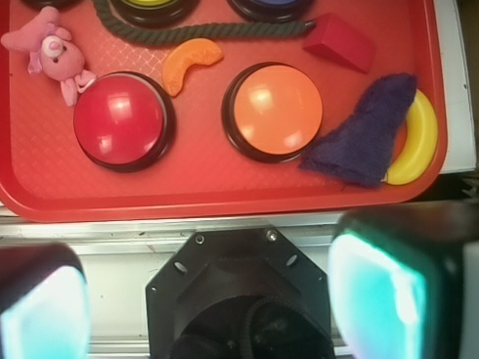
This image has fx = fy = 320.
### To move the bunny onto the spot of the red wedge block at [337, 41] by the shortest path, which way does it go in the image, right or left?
right

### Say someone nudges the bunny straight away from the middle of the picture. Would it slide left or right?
left

